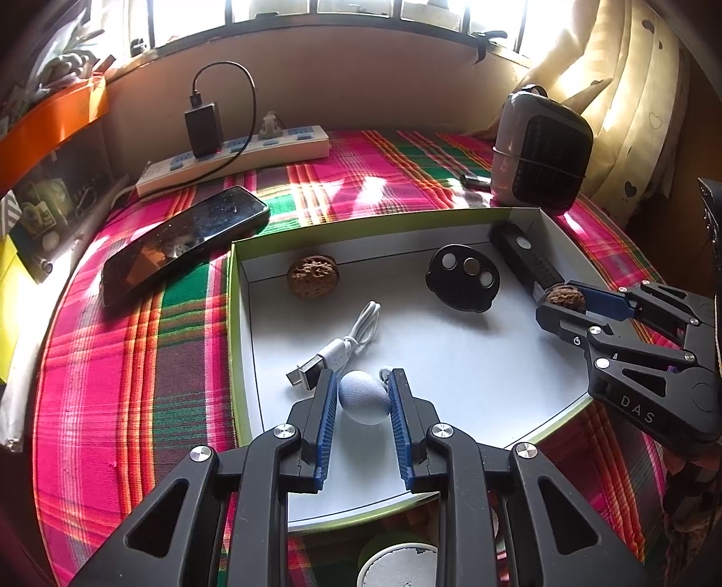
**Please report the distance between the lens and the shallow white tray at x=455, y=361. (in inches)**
5.8 inches.

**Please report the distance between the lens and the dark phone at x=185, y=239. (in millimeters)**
Somewhere near 188 millimeters.

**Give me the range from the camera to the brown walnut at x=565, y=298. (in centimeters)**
The brown walnut at x=565, y=298 sits about 14.4 centimeters away.

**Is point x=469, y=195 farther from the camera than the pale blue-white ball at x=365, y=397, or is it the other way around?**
Point x=469, y=195 is further.

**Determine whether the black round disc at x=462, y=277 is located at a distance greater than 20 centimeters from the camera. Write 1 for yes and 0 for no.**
0

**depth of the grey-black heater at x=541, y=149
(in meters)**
Somewhere near 0.196 meters.

